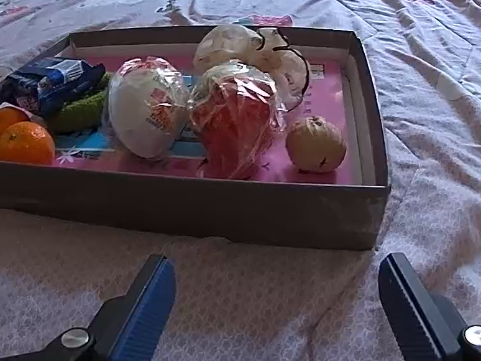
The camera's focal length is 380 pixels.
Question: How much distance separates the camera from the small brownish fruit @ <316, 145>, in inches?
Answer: 7.6 in

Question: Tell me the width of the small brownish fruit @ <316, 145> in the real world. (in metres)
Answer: 0.032 m

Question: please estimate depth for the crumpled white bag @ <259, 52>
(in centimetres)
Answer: 25.4 cm

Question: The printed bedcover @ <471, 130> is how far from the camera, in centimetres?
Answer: 25.7 cm

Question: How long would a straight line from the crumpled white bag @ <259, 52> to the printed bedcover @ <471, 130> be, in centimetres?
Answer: 16.4 cm

